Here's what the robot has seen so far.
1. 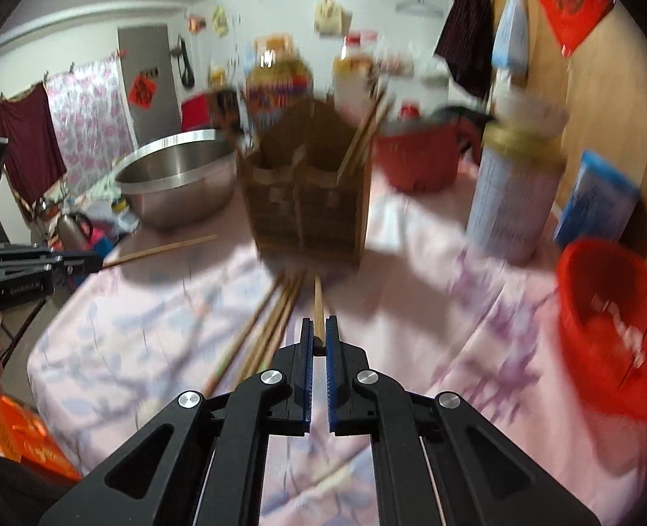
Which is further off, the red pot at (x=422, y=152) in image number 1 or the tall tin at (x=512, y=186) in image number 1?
The red pot.
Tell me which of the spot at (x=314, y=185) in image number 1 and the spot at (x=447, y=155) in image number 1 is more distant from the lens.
The spot at (x=447, y=155) in image number 1.
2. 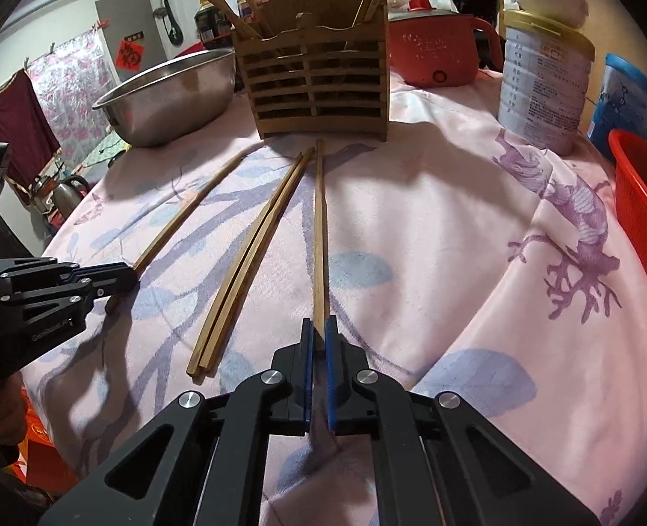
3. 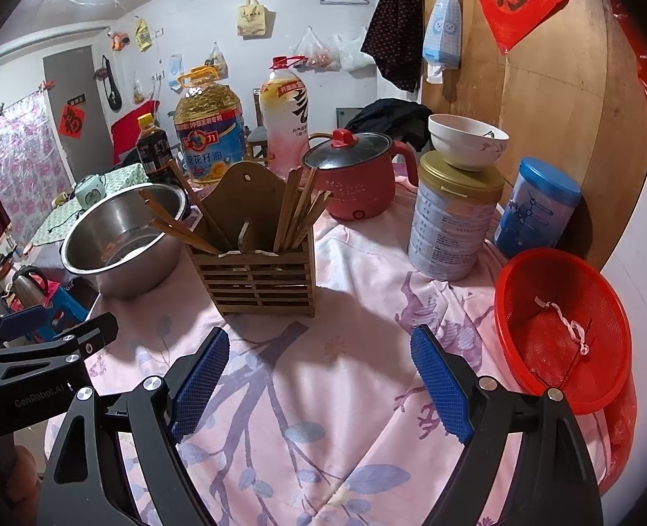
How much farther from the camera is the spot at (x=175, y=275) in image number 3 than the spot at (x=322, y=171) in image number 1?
11.9 cm.
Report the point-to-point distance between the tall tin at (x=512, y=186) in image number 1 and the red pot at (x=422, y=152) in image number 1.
17.0 cm.
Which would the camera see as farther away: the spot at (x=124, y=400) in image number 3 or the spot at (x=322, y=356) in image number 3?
The spot at (x=322, y=356) in image number 3.
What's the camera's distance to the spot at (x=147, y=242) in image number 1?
38.8 cm.
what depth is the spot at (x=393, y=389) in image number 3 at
27.6 cm.
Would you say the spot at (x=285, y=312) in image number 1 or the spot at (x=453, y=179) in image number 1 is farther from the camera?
The spot at (x=453, y=179) in image number 1.
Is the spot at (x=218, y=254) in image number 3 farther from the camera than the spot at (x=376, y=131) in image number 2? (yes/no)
Yes.
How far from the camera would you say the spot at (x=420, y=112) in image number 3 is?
88.6 cm.
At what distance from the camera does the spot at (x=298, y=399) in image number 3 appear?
27.4 cm.
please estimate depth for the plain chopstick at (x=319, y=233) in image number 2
16.8 cm.
